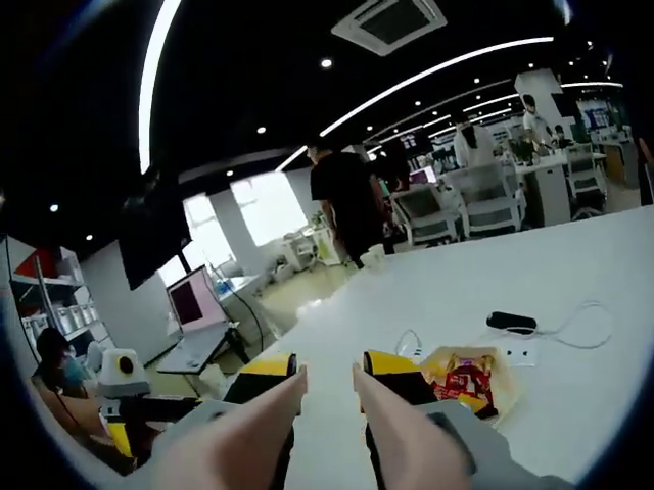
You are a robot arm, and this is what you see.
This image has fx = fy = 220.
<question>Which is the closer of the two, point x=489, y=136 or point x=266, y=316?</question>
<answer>point x=489, y=136</answer>
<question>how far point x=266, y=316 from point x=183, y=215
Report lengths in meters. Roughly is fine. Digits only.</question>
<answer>2.1</answer>
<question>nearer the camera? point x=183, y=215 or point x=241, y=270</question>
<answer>point x=183, y=215</answer>
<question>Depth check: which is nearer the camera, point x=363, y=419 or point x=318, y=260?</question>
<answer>point x=363, y=419</answer>
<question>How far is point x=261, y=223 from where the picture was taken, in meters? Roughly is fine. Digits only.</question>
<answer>5.1</answer>
